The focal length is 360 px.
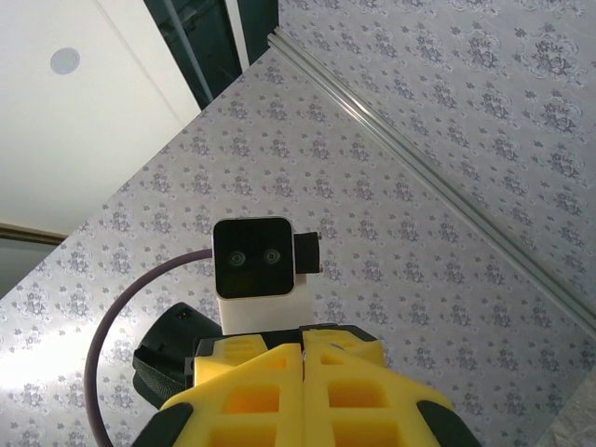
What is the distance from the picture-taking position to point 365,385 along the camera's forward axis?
0.071 meters

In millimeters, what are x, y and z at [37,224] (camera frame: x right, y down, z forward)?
(-1757, 7, 2419)

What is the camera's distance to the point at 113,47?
74.91 inches

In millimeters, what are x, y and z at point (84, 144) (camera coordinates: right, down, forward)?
(-1327, -489, 2226)

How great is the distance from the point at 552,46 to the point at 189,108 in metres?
2.808

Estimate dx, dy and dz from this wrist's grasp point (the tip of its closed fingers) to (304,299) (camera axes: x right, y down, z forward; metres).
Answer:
(0.002, 0.005, 0.100)

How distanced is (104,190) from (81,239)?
220.7cm

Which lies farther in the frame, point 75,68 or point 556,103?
point 75,68

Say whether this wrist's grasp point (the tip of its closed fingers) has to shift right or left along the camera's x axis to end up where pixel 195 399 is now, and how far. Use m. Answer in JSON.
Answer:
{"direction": "left", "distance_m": 0.020}

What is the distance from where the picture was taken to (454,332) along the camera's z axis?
0.746 metres

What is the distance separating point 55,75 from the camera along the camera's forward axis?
175.9 centimetres

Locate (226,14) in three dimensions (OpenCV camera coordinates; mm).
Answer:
(-486, -1405, 2419)

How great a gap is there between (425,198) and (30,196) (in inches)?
93.44

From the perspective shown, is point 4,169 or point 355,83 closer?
point 355,83

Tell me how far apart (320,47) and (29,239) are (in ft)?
8.302

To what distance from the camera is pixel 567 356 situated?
746mm

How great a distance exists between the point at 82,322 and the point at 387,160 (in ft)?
2.371

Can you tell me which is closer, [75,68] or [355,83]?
[355,83]

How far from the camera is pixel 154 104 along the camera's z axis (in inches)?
97.83

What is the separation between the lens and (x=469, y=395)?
72.8 centimetres

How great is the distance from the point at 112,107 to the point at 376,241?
207.1 cm

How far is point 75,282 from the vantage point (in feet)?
2.429

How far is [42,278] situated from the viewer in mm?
739

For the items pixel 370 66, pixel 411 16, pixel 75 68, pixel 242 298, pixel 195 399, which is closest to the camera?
pixel 195 399

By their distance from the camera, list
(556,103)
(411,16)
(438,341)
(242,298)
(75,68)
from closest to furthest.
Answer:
1. (242,298)
2. (556,103)
3. (411,16)
4. (438,341)
5. (75,68)

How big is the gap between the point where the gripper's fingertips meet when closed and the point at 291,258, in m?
0.101

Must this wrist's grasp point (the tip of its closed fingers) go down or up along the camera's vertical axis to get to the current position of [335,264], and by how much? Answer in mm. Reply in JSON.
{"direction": "down", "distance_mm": 50}
